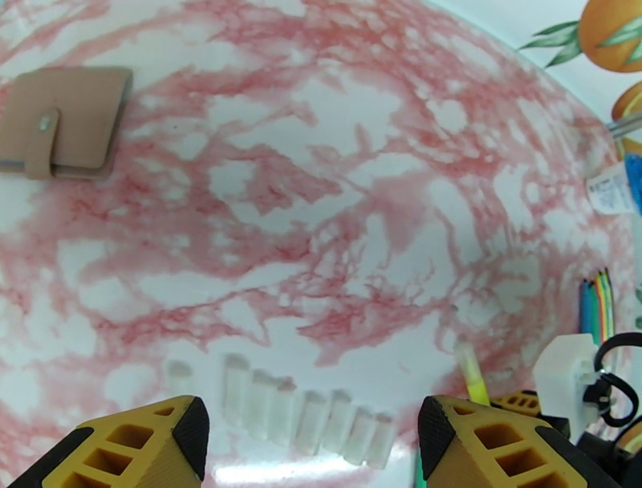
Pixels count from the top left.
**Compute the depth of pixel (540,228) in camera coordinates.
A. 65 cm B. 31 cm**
B

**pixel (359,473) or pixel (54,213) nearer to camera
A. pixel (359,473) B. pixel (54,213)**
B

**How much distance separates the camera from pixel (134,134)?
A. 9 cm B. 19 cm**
B

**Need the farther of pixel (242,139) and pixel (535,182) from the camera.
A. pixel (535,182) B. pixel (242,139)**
A

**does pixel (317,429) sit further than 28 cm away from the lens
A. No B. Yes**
A

